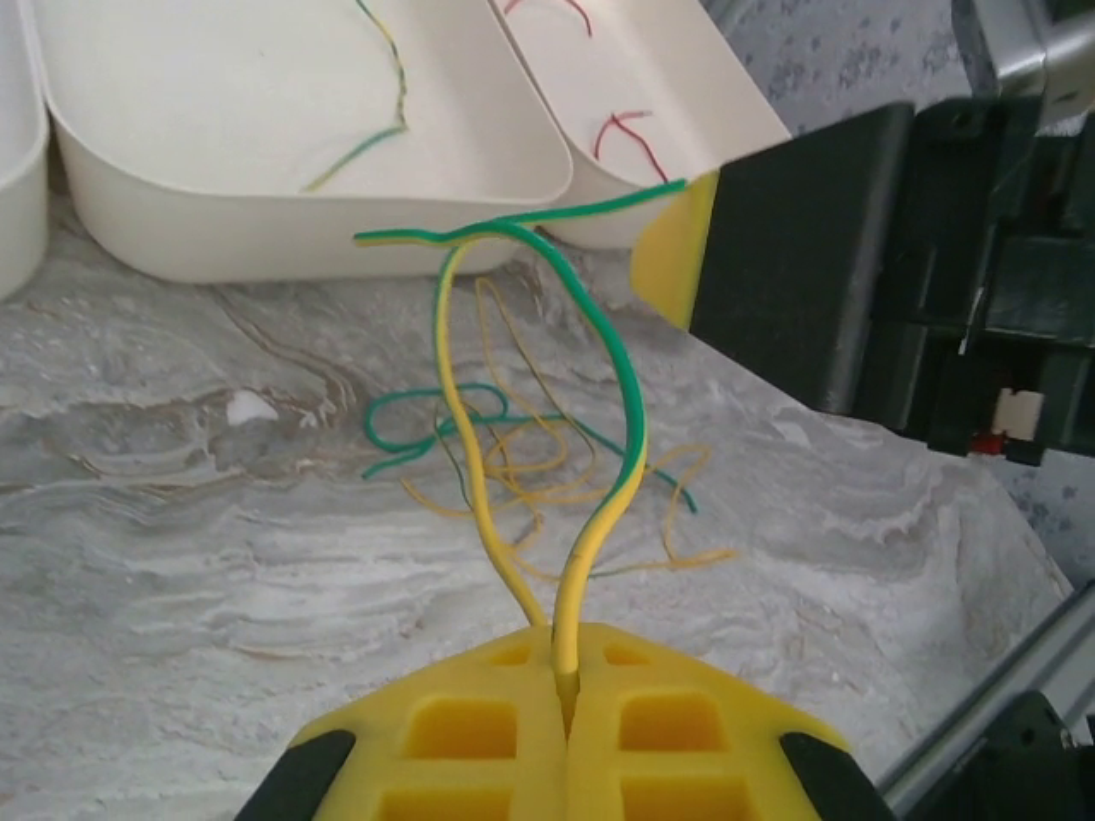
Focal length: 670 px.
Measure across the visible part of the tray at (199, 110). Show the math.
Real span ≈ 25.1 cm
Edge pixels: (59, 141), (563, 141)
Span in the image = 563 - 59 = 504 px
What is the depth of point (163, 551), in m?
0.266
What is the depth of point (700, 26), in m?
0.610
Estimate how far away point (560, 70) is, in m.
0.587
